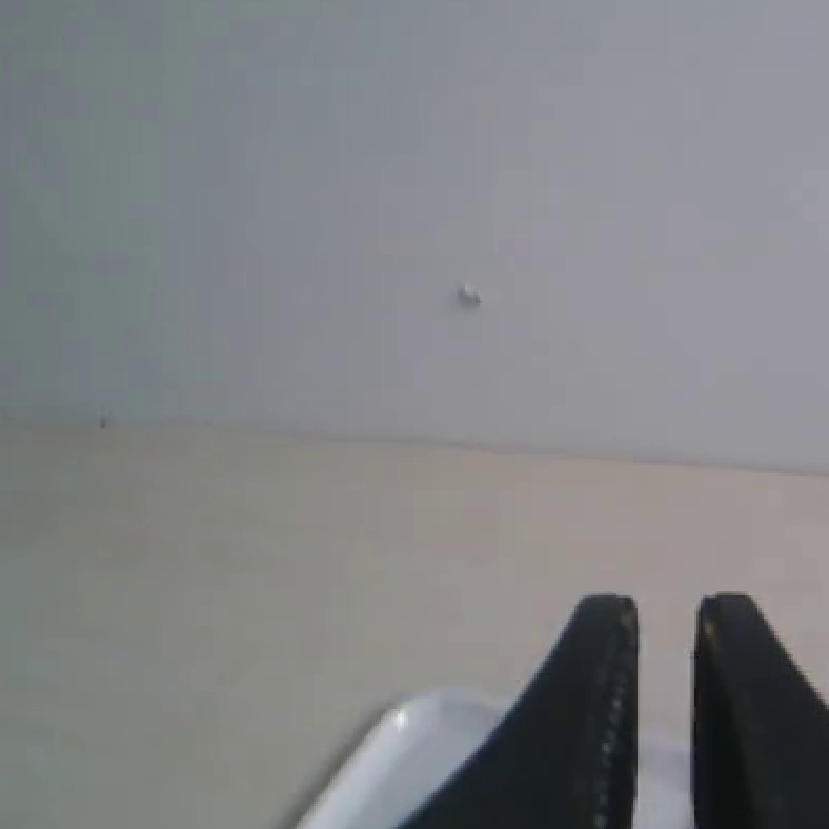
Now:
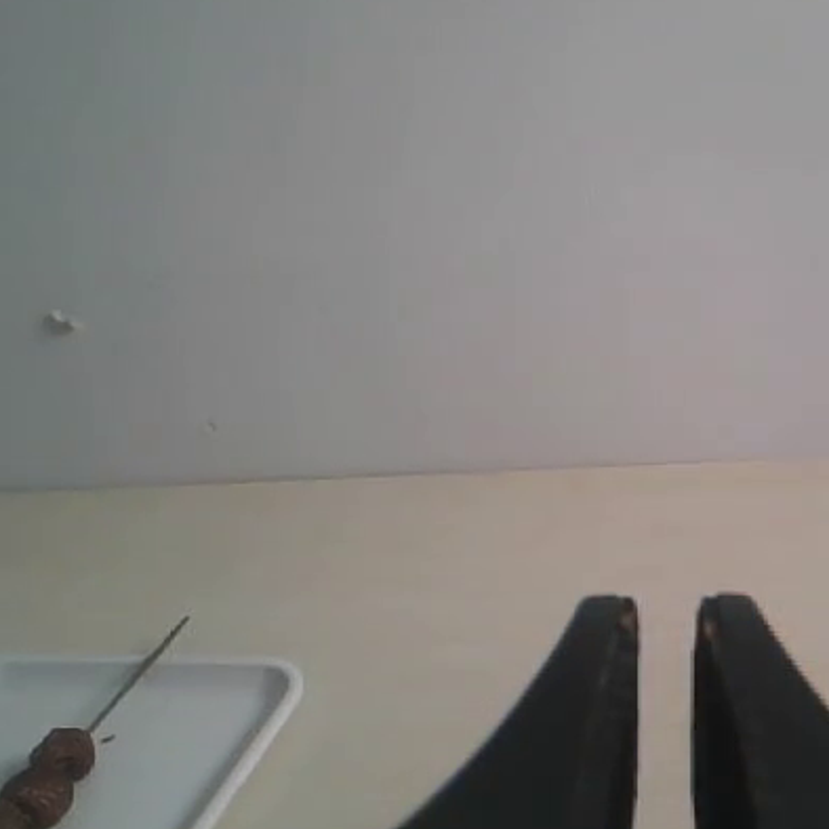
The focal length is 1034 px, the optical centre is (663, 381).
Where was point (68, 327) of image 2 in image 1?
[476, 300]
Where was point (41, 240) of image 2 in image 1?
[451, 223]
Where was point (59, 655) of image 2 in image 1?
[496, 683]
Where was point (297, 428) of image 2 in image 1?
[694, 417]
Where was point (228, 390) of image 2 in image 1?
[626, 375]
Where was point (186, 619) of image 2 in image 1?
hidden
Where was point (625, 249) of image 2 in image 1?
out of view
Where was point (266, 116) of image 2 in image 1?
[678, 105]
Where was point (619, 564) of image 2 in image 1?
out of view
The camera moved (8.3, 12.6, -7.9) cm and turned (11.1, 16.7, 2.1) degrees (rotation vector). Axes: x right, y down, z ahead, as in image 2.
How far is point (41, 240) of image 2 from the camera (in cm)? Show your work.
In image 1: (451, 223)
Lens distortion: small
With the camera's turn undone = (451, 223) rotated by (-11.1, -16.7, -2.1) degrees = (107, 434)
Shift in y = 434 − 240 = 194 px
Pixels from centre = 434 − 381 = 53 px
Depth = (focal length × move down − pixels from centre × move ahead) ÷ shift = (1034 × 12.6 − 53 × (-7.9)) ÷ 194 = (13028.4 − (-418.7)) ÷ 194 = 13447.1 ÷ 194 = 69.3 cm
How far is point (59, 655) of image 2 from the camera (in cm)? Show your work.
In image 1: (496, 683)
Lens distortion: too large to triangulate
Depth ≈ 55.0 cm
